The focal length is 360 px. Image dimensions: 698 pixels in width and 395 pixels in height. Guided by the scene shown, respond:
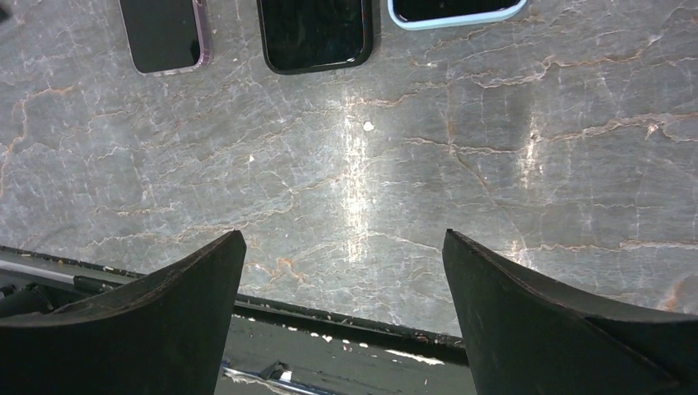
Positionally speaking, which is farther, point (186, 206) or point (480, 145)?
point (186, 206)

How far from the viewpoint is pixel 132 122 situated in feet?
1.018

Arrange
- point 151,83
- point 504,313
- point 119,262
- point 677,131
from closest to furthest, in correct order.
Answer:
point 504,313
point 677,131
point 151,83
point 119,262

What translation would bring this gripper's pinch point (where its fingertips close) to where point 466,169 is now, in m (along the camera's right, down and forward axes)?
(0.078, -0.036, 0.076)

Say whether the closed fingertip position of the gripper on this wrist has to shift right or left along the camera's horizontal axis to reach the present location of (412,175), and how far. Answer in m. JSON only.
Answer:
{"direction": "right", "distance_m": 0.046}

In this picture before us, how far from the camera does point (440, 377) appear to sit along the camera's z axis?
0.270 m

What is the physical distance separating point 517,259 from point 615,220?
0.059 metres

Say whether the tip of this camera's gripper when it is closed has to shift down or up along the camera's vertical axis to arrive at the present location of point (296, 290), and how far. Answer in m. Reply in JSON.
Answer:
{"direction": "down", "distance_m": 0.060}

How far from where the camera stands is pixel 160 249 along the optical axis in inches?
13.44

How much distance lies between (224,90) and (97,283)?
276 millimetres

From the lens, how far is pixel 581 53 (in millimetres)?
190

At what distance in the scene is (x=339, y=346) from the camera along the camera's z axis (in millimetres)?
296

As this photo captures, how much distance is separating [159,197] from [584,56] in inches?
13.29

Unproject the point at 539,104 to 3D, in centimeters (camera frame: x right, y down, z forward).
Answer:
(11.1, -5.4, 20.3)

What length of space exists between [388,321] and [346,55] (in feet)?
0.641

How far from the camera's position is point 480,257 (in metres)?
0.111

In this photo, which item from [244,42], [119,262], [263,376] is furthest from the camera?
[119,262]

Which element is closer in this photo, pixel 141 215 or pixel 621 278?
pixel 621 278

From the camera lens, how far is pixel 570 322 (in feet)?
0.216

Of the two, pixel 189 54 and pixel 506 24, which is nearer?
pixel 506 24

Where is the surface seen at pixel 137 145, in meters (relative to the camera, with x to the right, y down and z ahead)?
(-0.188, -0.048, 0.315)

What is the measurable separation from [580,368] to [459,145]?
17.5 centimetres

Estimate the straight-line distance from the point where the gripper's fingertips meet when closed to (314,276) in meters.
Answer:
0.148

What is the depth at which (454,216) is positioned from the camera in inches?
9.31

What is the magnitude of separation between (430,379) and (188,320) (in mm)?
233

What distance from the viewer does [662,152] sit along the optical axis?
189mm

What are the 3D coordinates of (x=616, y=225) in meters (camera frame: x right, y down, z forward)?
(0.158, 0.016, 0.205)
